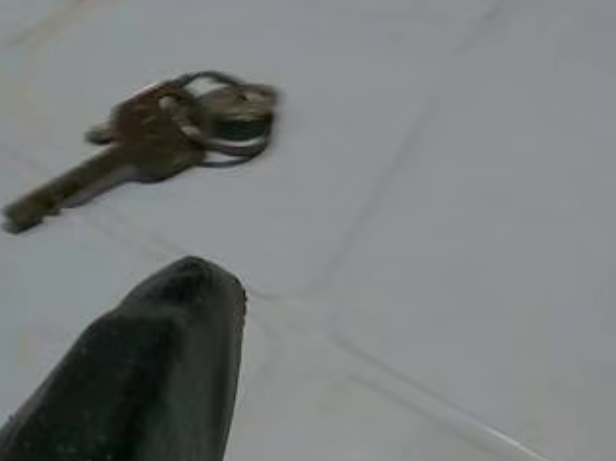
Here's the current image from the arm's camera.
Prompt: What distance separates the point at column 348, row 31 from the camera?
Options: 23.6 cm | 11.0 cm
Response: 23.6 cm

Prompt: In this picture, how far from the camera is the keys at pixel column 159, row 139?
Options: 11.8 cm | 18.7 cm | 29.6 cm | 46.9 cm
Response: 18.7 cm

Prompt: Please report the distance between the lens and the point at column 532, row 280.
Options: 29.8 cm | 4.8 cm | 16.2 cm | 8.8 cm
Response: 16.2 cm

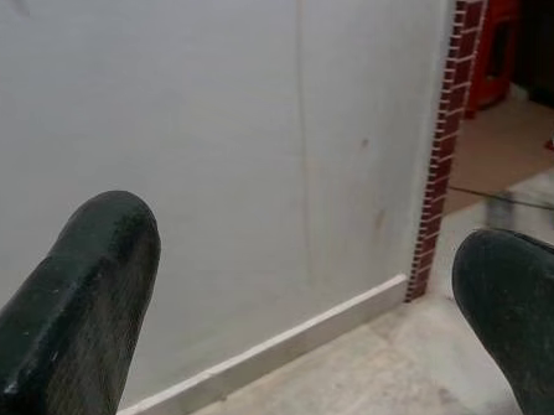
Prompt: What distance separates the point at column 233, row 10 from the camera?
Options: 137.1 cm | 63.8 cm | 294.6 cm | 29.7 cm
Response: 63.8 cm

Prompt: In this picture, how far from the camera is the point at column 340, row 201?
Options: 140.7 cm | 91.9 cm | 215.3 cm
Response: 91.9 cm

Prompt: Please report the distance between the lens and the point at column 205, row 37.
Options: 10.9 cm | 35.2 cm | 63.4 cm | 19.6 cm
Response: 63.4 cm

